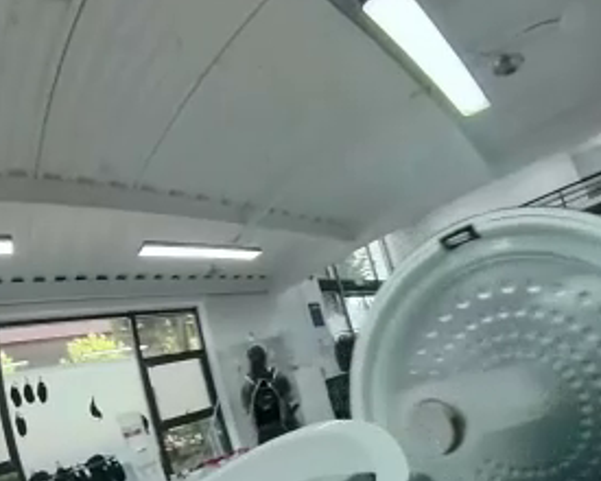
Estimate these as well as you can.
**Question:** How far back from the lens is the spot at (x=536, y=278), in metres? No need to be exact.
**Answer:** About 0.17 metres.

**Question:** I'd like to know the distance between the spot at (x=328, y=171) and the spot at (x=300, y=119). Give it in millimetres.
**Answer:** About 773 millimetres.

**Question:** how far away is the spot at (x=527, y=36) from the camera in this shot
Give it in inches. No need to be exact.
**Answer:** About 71 inches.

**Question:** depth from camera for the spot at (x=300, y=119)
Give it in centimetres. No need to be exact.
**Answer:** About 240 centimetres.

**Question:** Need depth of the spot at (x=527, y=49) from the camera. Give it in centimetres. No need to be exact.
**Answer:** About 191 centimetres.

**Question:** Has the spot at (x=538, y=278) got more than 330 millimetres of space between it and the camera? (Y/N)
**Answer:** N.

